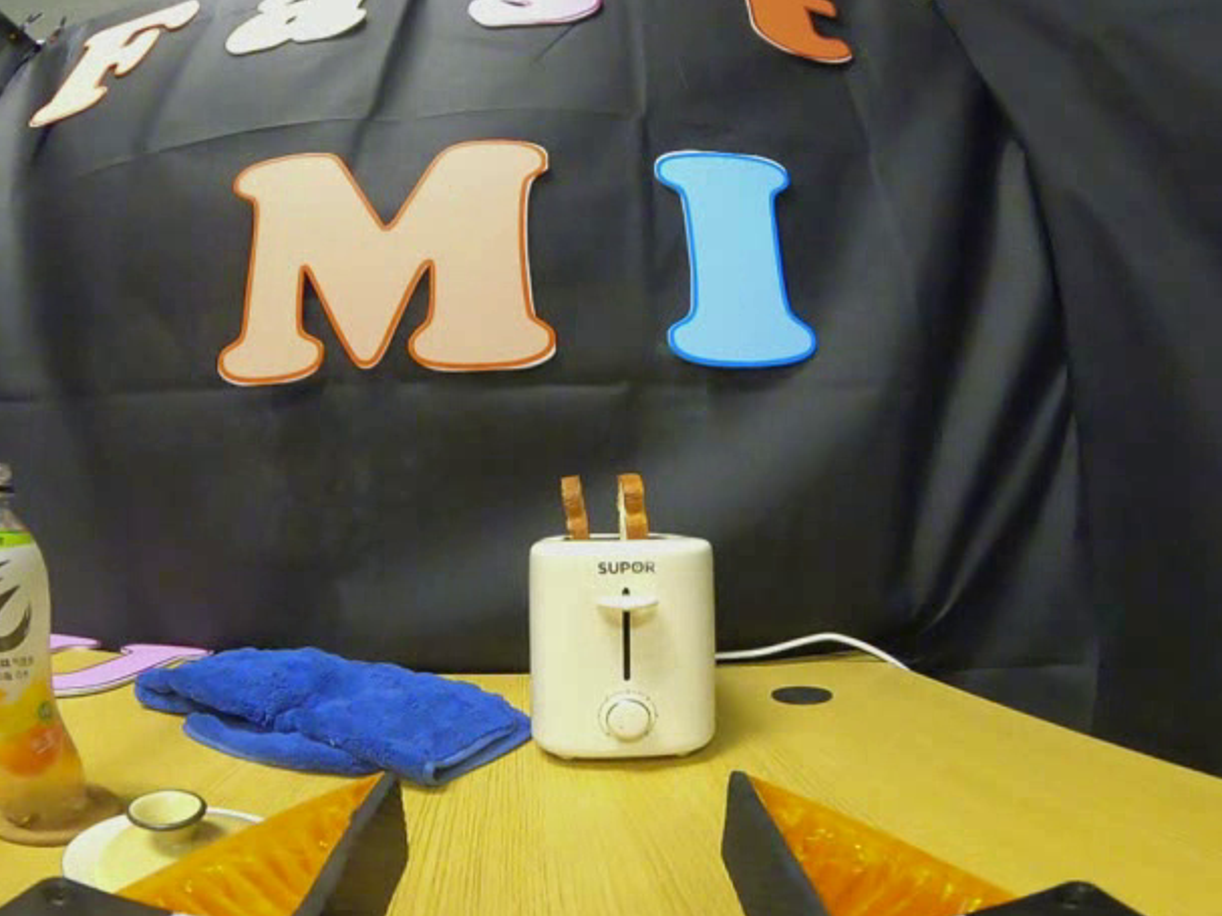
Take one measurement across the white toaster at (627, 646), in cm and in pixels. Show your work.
Real size ≈ 13.0 cm
Edge pixels: (530, 646), (713, 646)
Size in pixels = 713 - 530 = 183 px
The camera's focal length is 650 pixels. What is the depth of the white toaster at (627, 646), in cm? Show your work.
Depth = focal length · real size / size in pixels = 650 · 13.0 / 183 = 46.2 cm
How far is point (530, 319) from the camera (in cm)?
69.9
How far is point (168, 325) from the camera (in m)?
0.66
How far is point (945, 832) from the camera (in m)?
0.27
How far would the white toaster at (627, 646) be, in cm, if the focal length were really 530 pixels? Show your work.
Depth = focal length · real size / size in pixels = 530 · 13.0 / 183 = 37.7 cm
